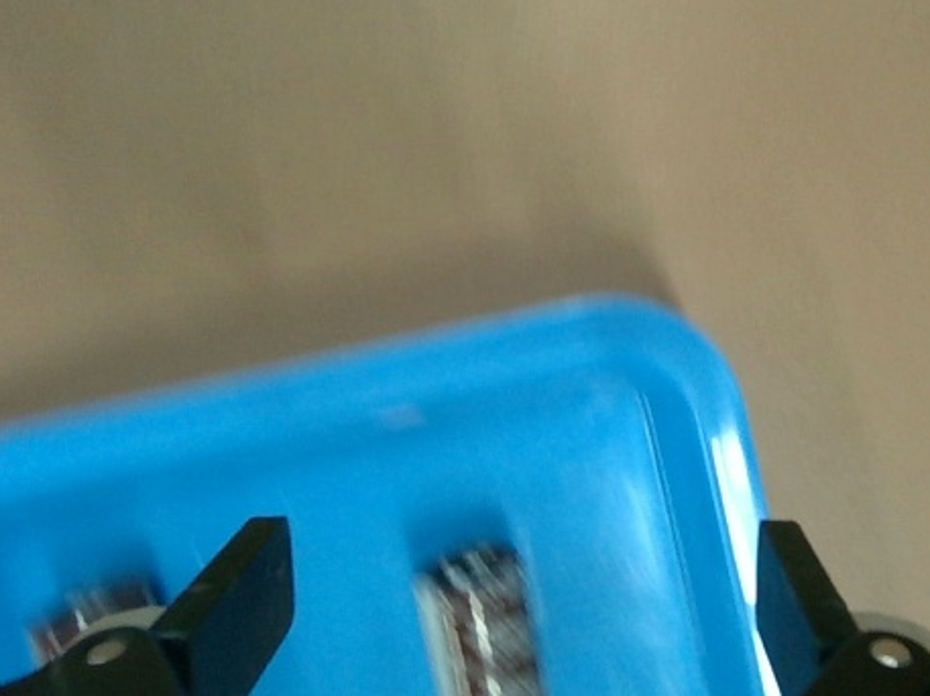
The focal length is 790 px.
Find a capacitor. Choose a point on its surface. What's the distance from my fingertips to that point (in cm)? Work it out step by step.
Where the fingertips would meet: at (524, 563), depth: about 16.4 cm
Capacitor: at (481, 650), depth: about 23.0 cm
Forward = object depth - fingertip depth = 23.0 - 16.4 = 6.6 cm
Right of the fingertips: about -1.7 cm
Down from the fingertips: about 5.0 cm
Total distance = sqrt(forward^2 + right^2 + down^2) = sqrt(6.6^2 + (-1.7)^2 + 5.0^2) = 8.5 cm
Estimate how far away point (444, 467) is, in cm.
23.2
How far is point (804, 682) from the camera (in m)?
0.115
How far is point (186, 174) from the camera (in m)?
0.228
